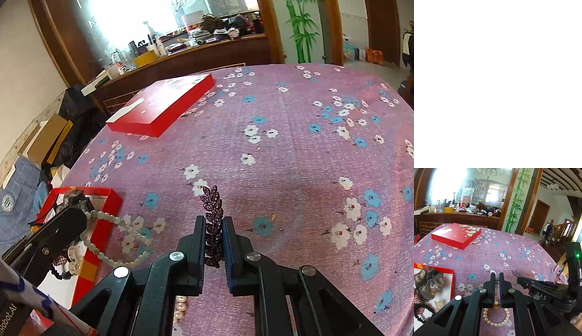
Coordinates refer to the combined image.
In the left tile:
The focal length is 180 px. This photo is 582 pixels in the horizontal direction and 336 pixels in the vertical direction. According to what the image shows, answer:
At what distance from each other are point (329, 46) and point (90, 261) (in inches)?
36.21

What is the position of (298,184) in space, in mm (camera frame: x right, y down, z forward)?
(106, 19, 189)

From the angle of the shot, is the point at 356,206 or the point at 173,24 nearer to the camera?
the point at 356,206

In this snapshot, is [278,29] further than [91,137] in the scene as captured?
No

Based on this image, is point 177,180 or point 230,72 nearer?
point 177,180

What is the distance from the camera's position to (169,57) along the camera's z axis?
649 millimetres

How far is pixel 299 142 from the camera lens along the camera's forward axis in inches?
9.07

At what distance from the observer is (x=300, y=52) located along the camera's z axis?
23.65 inches

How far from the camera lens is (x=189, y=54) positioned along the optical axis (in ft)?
2.050

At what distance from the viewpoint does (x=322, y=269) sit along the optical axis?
0.119m

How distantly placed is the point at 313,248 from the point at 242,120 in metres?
0.235

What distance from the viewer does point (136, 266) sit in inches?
6.99

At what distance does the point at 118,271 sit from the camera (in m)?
0.063

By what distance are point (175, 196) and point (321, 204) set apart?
0.180m

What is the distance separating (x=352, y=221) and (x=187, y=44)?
880mm

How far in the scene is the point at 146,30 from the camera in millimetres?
741

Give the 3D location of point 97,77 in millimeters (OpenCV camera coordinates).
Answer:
(-695, -579, 881)
